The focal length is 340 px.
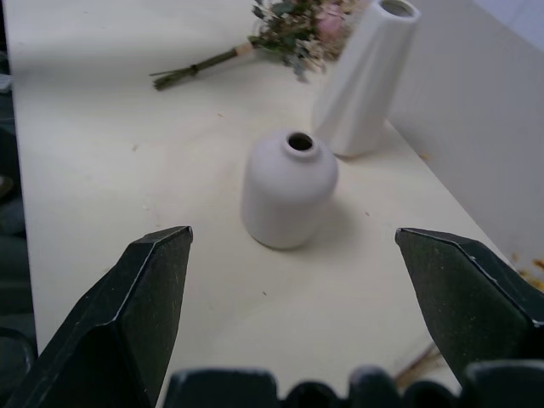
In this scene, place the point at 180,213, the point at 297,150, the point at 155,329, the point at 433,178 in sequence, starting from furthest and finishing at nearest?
the point at 433,178
the point at 180,213
the point at 297,150
the point at 155,329

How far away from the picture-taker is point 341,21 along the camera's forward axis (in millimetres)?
449

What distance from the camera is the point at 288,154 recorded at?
23.2 cm

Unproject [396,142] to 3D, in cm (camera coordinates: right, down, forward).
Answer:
(15.2, -7.3, 40.1)

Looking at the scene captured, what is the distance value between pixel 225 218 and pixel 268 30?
28.5 centimetres

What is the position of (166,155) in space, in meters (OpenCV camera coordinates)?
(-0.102, -0.048, 0.333)

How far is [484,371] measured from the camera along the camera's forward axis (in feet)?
0.158

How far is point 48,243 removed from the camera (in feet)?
0.859

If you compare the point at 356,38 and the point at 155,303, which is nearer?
the point at 155,303

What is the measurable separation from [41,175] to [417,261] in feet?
1.047

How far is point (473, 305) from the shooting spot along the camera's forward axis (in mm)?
70

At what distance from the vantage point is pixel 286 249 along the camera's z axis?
0.971ft

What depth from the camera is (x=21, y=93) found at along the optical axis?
346mm

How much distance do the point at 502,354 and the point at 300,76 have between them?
428 millimetres

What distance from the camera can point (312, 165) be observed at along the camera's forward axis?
23.5 centimetres

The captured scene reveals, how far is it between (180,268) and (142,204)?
0.223 meters

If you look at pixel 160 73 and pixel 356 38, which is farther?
pixel 160 73

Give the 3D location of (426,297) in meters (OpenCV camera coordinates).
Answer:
(0.042, 0.025, 0.089)

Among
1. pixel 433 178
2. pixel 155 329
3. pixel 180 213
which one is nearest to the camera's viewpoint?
pixel 155 329

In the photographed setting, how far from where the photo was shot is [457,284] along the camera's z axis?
7.5 cm

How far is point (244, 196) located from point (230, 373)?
236 mm

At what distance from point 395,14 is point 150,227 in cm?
27.3

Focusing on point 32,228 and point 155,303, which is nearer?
point 155,303
